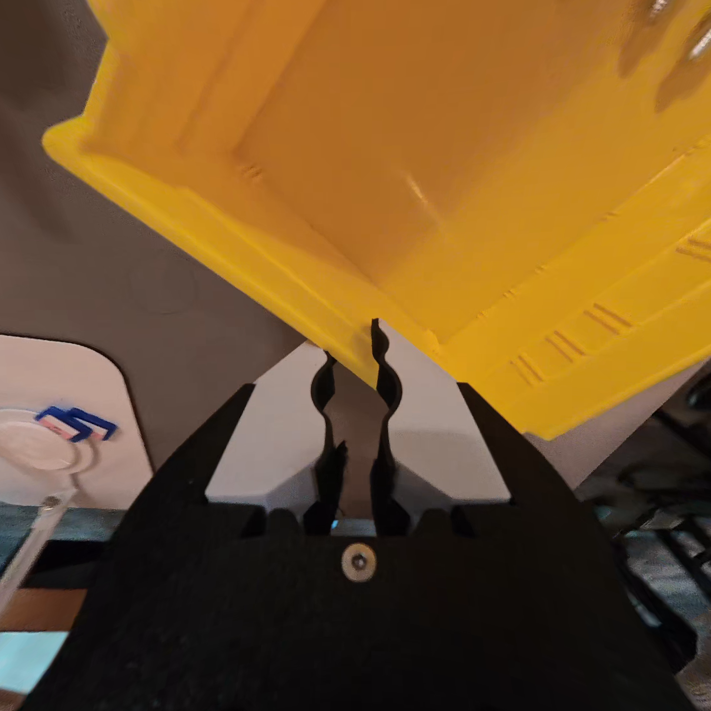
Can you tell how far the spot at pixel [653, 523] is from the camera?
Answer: About 183.7 centimeters.
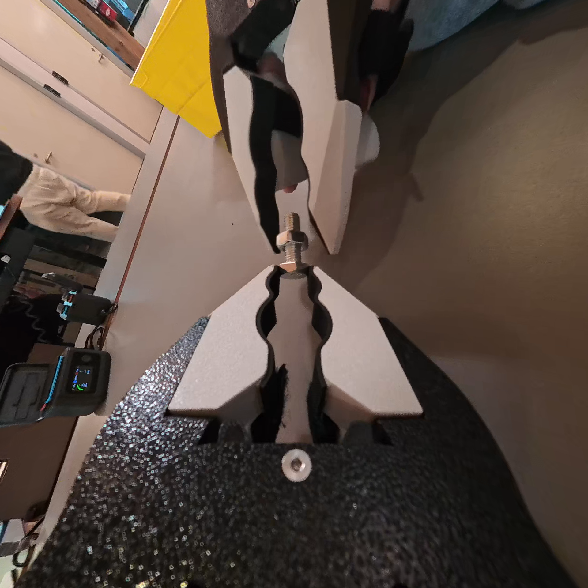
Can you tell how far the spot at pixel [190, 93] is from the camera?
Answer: About 29.3 centimeters.
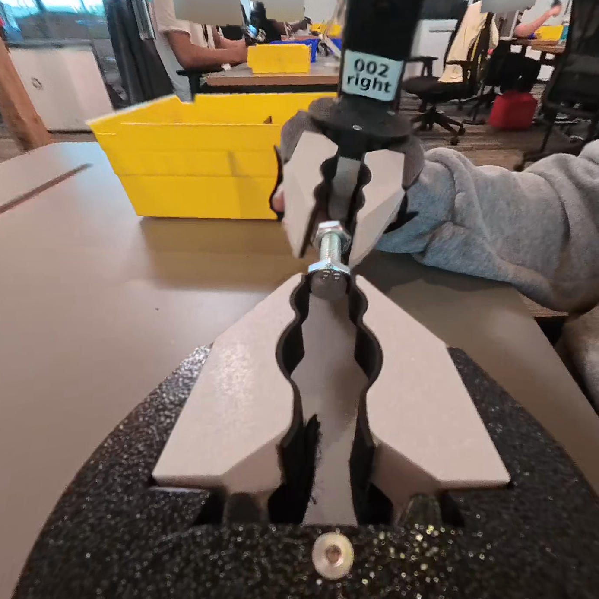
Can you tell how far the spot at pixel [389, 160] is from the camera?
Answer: About 21.5 centimeters.
